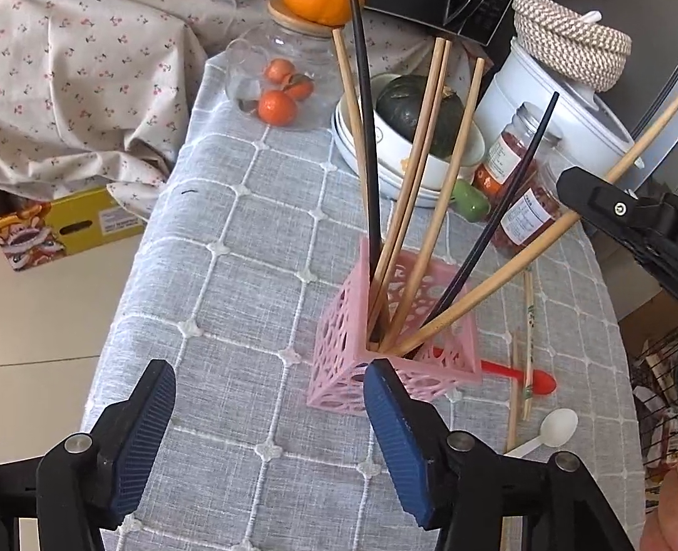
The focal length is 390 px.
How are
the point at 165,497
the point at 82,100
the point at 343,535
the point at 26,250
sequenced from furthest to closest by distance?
1. the point at 26,250
2. the point at 82,100
3. the point at 343,535
4. the point at 165,497

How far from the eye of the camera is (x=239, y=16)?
0.408 metres

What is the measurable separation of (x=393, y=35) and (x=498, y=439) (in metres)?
0.592

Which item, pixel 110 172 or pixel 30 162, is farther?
pixel 110 172

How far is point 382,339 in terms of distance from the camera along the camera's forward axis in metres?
0.244

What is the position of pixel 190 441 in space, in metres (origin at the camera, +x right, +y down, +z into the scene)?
(-0.090, 0.106, 0.213)

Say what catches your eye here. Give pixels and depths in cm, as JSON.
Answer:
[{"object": "grey tablecloth", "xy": [221, 285], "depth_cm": 27.8}, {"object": "pink holder", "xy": [393, 341], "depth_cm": 24.1}]

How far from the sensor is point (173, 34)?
36.9 centimetres

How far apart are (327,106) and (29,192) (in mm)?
442

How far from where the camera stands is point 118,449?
6.5cm

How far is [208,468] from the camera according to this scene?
0.684ft

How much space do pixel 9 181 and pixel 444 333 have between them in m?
0.566

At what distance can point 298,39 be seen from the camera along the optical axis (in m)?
0.336

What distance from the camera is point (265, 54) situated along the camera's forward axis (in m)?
0.335

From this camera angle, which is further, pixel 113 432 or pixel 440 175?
pixel 440 175

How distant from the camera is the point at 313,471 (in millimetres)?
232

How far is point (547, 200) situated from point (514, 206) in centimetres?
4.5

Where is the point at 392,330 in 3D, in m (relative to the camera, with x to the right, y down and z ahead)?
(0.034, 0.034, 0.238)
